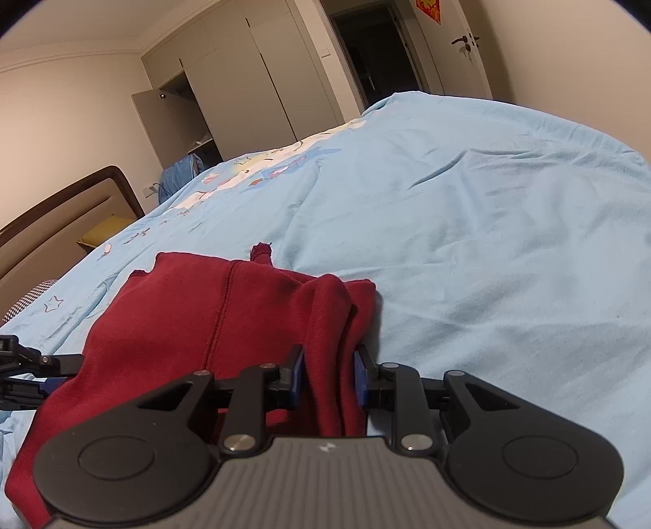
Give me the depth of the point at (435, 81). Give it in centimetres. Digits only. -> 297.6
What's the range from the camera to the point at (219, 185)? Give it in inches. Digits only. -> 51.7
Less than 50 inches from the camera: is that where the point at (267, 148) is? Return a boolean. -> false
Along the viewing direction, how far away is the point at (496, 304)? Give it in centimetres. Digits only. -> 13.3
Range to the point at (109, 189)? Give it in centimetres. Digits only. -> 178.5
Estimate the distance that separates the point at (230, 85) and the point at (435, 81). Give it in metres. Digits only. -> 2.429
